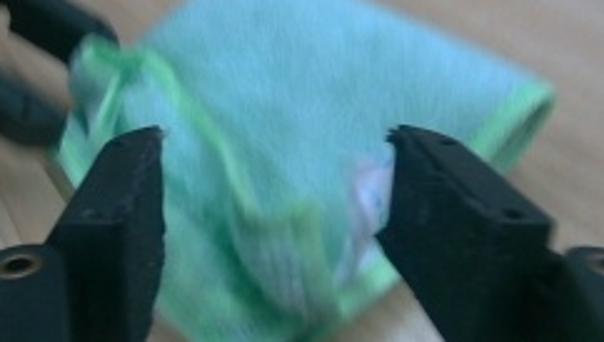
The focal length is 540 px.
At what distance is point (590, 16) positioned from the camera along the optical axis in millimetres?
216

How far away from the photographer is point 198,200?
13.9 cm

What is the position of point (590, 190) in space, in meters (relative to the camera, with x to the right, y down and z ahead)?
(0.082, 0.005, 0.168)

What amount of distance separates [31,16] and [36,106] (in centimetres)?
4.2

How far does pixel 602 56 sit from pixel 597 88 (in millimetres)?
17

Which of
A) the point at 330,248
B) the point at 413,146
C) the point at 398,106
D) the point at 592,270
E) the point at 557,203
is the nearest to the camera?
the point at 592,270

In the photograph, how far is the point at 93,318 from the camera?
2.69 inches

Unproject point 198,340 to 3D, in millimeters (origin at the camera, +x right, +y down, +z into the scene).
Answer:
(-24, 39, 127)

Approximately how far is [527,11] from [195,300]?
17.4 cm

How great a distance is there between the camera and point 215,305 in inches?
4.85

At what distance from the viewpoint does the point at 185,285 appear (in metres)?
0.125

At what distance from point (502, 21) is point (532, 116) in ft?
0.277

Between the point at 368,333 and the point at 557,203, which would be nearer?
the point at 368,333

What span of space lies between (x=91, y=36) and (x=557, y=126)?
153 millimetres

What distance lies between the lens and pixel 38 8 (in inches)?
6.56

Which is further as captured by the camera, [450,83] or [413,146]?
[450,83]

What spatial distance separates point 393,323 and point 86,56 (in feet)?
0.389

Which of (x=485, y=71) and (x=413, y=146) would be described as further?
(x=485, y=71)

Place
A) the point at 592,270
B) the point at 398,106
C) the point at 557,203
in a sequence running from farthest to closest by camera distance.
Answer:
the point at 557,203, the point at 398,106, the point at 592,270

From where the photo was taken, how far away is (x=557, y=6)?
0.221 metres

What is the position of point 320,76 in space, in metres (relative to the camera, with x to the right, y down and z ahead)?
(0.005, -0.028, 0.161)

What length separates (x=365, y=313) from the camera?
0.149m

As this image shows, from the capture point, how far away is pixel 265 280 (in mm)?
117
